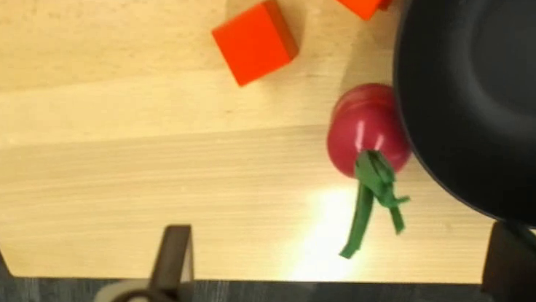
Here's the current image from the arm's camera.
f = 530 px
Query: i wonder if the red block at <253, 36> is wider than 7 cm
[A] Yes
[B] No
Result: B
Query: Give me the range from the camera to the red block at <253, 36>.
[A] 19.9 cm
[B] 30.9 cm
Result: B
